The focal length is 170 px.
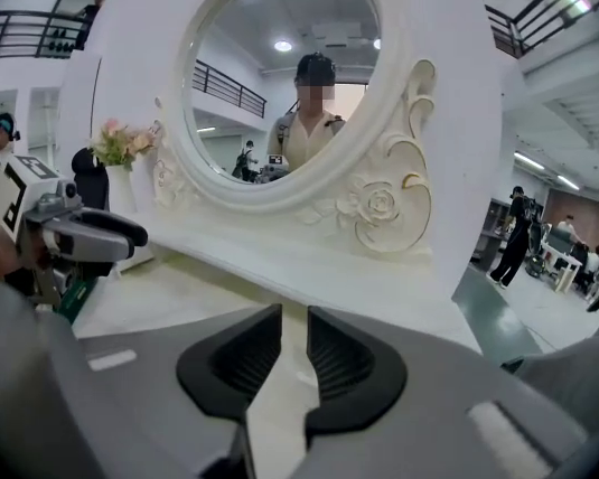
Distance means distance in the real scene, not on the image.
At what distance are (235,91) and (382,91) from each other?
16.981 feet

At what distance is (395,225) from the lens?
239mm

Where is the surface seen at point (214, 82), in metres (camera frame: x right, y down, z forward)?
(-2.141, -3.872, 2.883)

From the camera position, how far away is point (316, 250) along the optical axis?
30.0 cm

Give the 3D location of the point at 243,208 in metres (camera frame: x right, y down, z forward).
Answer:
(-0.108, -0.059, 0.311)

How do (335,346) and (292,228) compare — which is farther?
(292,228)

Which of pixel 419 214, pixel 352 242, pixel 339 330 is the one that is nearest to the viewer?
pixel 339 330

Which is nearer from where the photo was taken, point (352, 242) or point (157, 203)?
point (352, 242)

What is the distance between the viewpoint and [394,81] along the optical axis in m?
0.155

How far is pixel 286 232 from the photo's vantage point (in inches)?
12.28

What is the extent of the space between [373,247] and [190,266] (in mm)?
391

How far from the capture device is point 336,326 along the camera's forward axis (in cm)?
8.4

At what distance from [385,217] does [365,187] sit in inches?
2.10

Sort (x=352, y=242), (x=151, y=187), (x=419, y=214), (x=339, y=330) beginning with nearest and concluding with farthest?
1. (x=339, y=330)
2. (x=419, y=214)
3. (x=352, y=242)
4. (x=151, y=187)

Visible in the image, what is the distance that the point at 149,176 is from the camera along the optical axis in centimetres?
39.0

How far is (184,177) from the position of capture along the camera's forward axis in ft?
1.125

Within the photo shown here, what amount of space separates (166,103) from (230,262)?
0.440 metres

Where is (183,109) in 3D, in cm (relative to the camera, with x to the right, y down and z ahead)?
(-29.5, -32.1, 29.8)

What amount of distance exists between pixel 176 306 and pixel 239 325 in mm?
276

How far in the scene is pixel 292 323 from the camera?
10.23 inches

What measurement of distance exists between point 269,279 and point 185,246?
6.95 inches

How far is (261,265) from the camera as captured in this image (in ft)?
0.793

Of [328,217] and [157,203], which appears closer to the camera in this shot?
[328,217]
